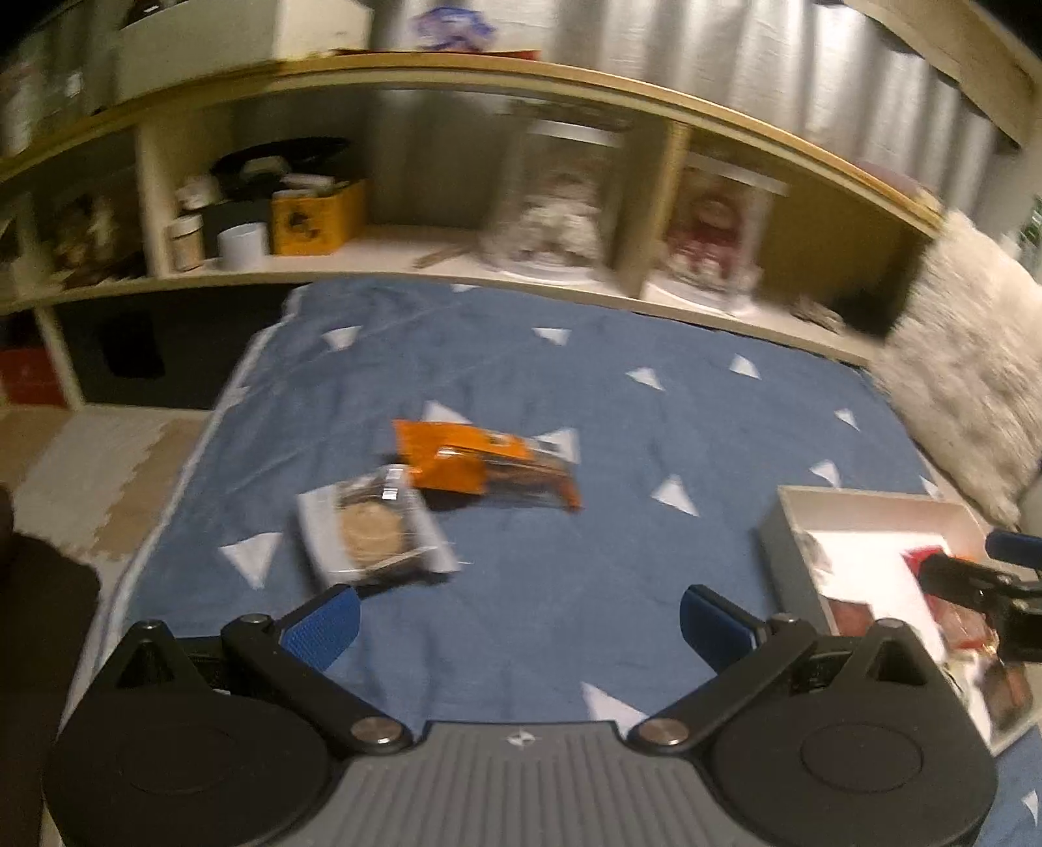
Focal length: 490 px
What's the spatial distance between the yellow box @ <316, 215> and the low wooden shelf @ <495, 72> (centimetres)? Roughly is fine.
32
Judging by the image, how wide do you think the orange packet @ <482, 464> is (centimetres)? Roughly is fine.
5
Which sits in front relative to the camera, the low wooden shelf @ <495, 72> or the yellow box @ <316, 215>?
low wooden shelf
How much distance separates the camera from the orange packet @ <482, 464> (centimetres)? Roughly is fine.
33
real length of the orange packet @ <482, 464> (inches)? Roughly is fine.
5
